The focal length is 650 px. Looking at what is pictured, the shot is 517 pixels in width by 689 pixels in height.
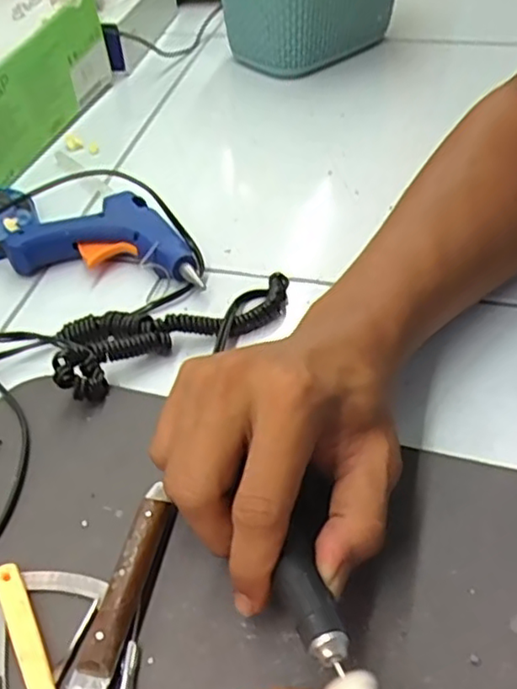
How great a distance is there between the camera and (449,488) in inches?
12.78

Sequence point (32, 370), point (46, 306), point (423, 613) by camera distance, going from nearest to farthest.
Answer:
point (423, 613), point (32, 370), point (46, 306)

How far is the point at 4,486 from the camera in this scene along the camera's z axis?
1.080 ft

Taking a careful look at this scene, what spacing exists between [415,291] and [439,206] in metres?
0.07

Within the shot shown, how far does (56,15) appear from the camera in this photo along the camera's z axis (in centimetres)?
61.4

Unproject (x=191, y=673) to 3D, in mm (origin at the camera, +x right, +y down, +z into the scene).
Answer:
(-28, 140, 252)

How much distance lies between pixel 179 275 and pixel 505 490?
0.812 ft

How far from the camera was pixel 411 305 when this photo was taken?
0.35 meters

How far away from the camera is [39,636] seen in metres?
0.26

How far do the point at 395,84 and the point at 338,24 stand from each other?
0.08 metres

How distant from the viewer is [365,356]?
12.01 inches

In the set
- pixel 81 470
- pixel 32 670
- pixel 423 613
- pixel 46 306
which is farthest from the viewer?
pixel 46 306

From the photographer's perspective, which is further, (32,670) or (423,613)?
(423,613)

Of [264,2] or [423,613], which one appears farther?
[264,2]

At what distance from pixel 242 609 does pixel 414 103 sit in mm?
535

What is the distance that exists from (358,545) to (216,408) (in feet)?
0.26

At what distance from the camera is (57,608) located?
27.6 centimetres

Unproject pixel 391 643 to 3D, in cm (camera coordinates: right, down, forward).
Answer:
(5.8, 12.9, 26.0)

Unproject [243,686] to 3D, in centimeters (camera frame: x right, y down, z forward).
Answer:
(-0.6, 14.4, 24.8)

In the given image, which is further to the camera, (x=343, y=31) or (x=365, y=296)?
(x=343, y=31)

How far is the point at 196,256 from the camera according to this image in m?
0.46

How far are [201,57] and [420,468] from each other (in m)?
0.57

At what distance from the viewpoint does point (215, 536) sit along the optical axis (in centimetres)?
26.3
